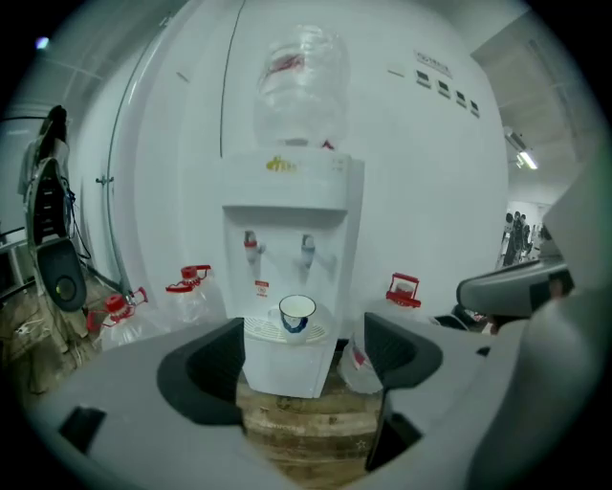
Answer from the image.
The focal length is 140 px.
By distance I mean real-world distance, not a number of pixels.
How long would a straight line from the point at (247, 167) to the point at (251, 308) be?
12.4 inches.
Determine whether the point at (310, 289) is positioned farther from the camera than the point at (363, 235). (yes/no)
No.
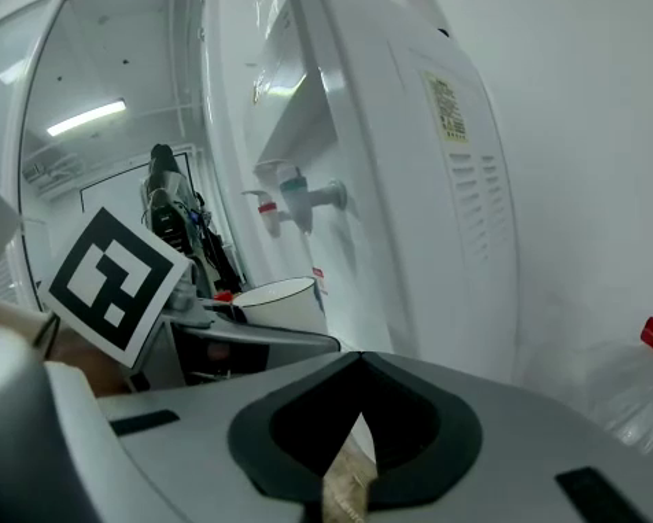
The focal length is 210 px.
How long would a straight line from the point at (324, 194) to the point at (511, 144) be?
11.4 inches.
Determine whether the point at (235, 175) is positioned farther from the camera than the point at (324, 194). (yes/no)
Yes.
